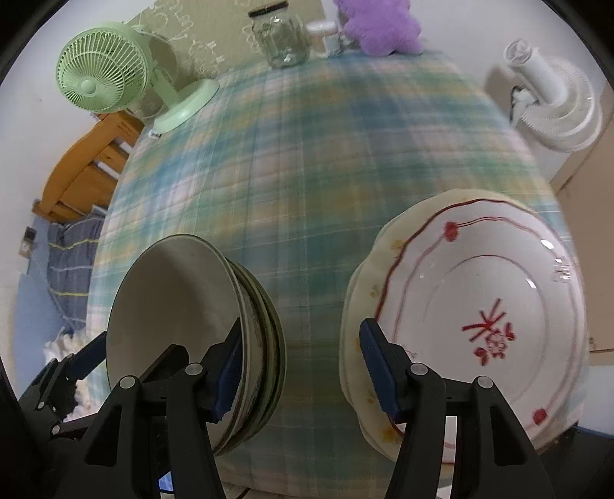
foreground pick, point (447, 278) vs point (175, 351): point (175, 351)
point (195, 242) camera range: 0.113 metres
point (151, 306) → point (447, 278) length: 0.205 metres
point (296, 409) depth estimate: 0.164 metres
farther target (point (151, 306), point (307, 304)): point (307, 304)
line length point (205, 177) to point (307, 304): 0.212 metres
